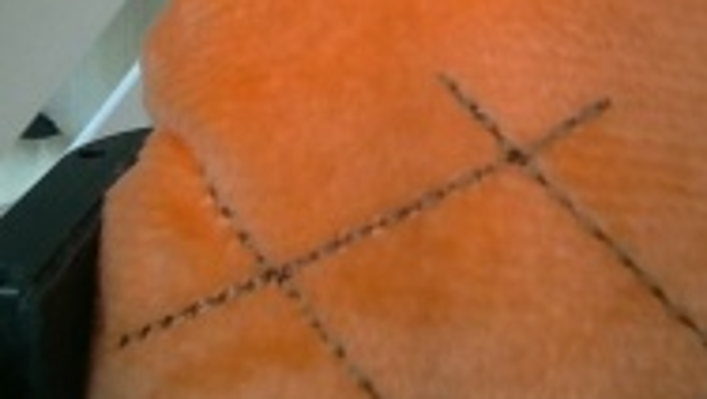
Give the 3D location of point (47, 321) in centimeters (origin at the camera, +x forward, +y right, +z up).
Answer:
(6.7, -2.4, -1.0)

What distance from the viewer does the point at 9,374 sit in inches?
2.65

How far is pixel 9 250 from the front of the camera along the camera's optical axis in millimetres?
71

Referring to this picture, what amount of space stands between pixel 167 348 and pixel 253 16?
0.026 meters

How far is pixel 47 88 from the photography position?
147 millimetres

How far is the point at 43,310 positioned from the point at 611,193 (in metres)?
0.044

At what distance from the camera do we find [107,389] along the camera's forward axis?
0.227 feet

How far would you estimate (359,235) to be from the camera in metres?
0.059

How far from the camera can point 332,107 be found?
0.196 feet

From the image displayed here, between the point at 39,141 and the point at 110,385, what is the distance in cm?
20.4

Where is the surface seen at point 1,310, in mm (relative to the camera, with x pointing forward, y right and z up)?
(66, -27, -9)

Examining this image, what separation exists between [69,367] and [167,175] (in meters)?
0.018

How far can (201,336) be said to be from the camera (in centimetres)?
6.3

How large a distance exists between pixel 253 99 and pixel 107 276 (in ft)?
0.070

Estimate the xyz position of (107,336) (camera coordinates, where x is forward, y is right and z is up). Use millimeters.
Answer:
(70, -20, -11)

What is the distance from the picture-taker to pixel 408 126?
5.8 centimetres

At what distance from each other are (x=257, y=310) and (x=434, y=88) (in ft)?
0.068

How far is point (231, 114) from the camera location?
63 mm
